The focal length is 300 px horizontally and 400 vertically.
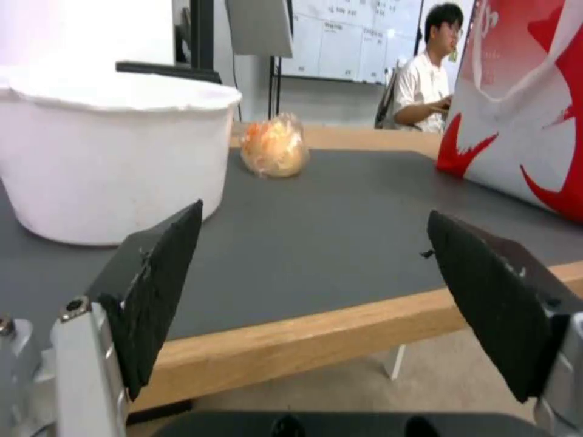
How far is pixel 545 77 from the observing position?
364 mm

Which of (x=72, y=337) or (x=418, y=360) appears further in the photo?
(x=418, y=360)

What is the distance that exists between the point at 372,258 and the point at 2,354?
257 mm

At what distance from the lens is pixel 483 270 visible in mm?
92

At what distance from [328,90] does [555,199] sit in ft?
9.737

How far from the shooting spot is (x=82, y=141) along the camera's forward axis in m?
0.210

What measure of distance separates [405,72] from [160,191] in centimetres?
220.6

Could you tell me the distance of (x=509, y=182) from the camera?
0.451 metres

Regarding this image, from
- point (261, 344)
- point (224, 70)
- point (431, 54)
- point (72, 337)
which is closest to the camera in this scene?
point (72, 337)

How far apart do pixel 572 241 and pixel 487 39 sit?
0.761ft

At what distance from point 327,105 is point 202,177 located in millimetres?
3126

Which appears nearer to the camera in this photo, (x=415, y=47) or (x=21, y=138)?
(x=21, y=138)

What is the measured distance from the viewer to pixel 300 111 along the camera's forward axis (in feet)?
10.263

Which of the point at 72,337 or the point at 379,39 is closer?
the point at 72,337

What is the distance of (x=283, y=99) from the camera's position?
3028 millimetres

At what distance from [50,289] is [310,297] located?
7.37 inches

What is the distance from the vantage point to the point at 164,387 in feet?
0.581

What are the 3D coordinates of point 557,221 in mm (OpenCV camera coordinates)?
(377, 1, 409)

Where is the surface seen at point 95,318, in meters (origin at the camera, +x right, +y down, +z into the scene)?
(-0.049, 0.018, 0.073)

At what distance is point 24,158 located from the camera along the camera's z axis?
0.721ft

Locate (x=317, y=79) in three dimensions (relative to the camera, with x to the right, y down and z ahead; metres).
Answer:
(0.276, -1.069, 2.967)

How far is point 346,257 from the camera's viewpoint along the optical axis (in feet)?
0.908

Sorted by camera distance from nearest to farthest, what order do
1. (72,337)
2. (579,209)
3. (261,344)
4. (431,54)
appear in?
1. (72,337)
2. (261,344)
3. (579,209)
4. (431,54)
